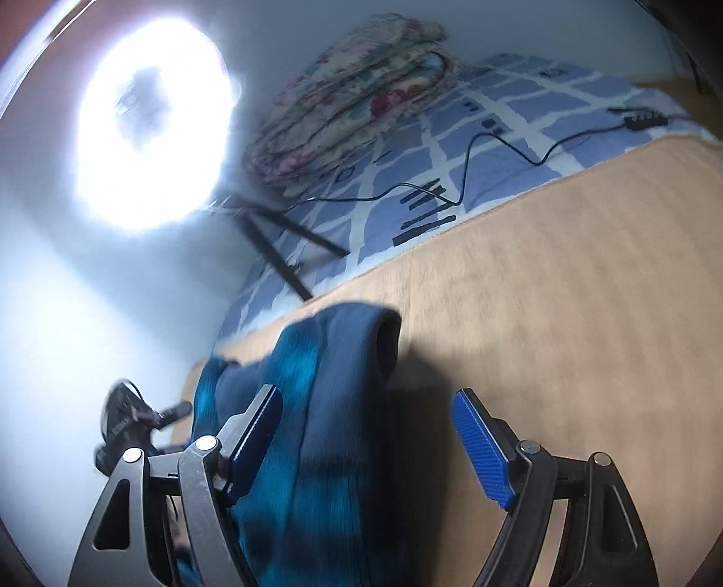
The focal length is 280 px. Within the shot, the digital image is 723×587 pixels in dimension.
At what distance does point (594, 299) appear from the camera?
0.407ft

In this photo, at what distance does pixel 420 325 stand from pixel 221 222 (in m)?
0.73

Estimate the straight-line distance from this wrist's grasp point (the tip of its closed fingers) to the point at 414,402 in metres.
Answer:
0.06

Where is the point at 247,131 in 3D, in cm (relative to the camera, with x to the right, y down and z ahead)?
(-36.1, -55.5, 67.8)

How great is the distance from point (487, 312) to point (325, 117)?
75.2 centimetres

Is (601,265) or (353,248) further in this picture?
(353,248)

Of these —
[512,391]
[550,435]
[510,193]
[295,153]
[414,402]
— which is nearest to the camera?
[550,435]

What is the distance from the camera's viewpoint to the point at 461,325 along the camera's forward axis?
18.6 cm

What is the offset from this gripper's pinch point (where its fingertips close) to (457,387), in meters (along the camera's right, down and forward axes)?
(0.058, 0.011, 0.033)

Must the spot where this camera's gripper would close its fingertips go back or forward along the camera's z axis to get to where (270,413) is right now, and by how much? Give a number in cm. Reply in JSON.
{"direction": "back", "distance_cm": 3.1}

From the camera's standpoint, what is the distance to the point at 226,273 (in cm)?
69.1

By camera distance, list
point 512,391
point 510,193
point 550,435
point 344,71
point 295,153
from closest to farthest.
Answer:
point 550,435, point 512,391, point 510,193, point 344,71, point 295,153

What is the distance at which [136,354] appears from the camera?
448 millimetres

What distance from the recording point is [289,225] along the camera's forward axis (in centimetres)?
35.1

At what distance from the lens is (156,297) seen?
520mm

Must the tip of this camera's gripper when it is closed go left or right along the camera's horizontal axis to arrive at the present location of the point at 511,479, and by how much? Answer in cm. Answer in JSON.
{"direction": "right", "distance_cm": 4.1}

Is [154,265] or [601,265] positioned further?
[154,265]

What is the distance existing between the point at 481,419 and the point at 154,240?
0.75 m

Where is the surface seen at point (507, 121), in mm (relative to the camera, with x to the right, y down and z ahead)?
(224, -295, 318)

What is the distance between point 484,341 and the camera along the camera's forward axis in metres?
0.17

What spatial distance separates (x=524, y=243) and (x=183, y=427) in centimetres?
61.0

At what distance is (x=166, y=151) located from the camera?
0.24 metres

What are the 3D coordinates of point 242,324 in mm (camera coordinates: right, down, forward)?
(-244, 28, 526)

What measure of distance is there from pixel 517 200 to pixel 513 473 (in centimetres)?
22.2

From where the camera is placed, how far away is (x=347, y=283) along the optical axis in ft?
1.04

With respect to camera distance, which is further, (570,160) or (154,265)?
(154,265)

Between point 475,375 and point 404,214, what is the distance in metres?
0.25
